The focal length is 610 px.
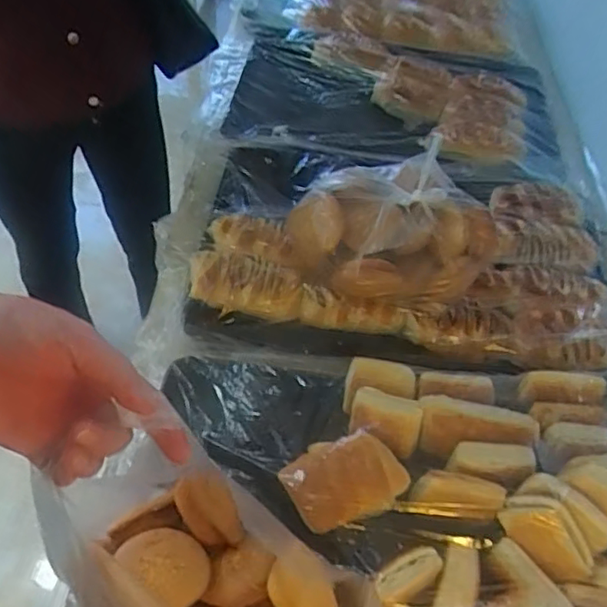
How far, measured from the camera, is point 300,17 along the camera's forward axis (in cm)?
134.5

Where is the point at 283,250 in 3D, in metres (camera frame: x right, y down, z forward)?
(-0.027, -0.072, 0.836)

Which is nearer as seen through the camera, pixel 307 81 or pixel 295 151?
pixel 295 151

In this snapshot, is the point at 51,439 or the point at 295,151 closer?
the point at 51,439

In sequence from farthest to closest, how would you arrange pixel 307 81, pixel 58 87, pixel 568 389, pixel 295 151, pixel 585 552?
pixel 307 81, pixel 295 151, pixel 58 87, pixel 568 389, pixel 585 552

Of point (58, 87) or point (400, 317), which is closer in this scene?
point (400, 317)

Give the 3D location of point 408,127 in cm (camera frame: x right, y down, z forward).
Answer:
(19.1, -32.2, 111.0)

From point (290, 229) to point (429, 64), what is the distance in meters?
0.588

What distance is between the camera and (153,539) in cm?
52.6

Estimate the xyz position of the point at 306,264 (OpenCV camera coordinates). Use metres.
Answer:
(0.003, -0.050, 0.788)

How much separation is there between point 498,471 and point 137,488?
1.217ft

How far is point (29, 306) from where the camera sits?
13.15 inches

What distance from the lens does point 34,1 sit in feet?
2.697

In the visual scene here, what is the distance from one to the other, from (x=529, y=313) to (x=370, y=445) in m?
0.316

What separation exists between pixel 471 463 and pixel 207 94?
0.852 m

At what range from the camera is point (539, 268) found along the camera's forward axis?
86.3 centimetres

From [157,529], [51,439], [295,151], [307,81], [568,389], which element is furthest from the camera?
[307,81]

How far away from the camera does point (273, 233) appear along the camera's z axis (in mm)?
869

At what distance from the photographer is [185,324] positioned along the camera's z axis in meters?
0.760

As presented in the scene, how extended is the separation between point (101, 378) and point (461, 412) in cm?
45.5

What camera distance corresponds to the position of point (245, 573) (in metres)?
0.521

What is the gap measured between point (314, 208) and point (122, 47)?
1.377ft

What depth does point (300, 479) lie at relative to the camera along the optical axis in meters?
0.613
